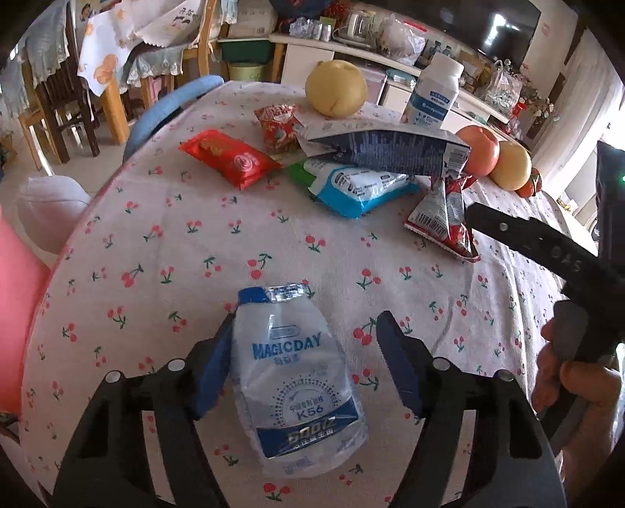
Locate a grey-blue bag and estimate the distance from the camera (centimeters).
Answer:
(383, 148), 15.9 centimeters

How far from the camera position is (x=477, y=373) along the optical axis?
0.123m

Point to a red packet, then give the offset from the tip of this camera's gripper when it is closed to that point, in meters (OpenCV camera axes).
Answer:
(230, 156), offset (-0.058, -0.109, 0.031)

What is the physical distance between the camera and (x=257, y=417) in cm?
7.3

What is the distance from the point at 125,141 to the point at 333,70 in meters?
1.256

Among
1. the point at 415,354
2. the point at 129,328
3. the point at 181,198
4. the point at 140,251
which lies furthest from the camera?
the point at 181,198

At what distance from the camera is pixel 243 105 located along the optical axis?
0.264 metres

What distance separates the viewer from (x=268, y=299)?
10.5cm

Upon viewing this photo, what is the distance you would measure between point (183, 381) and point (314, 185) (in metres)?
0.153

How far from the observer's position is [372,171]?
17.1 cm

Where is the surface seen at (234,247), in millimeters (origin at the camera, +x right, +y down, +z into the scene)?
(-48, -5, 149)

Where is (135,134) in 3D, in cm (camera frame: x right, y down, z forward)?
(-20.9, -14.6, 20.6)

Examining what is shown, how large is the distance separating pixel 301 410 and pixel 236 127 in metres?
0.262

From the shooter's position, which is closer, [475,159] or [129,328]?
[129,328]

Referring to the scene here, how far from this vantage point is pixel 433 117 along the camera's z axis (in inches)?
9.18

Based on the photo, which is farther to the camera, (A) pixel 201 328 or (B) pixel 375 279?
(B) pixel 375 279

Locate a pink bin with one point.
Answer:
(15, 312)

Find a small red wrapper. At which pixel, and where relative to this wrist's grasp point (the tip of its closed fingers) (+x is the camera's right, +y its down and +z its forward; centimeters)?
(279, 127), offset (-2.7, -15.5, 7.1)

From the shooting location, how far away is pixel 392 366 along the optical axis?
0.089m

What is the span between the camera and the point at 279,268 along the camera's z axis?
14.6 cm

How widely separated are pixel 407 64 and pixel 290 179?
124.7cm

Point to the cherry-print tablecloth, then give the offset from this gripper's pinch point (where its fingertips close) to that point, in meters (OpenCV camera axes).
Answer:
(195, 250), offset (-0.073, -0.038, 0.012)
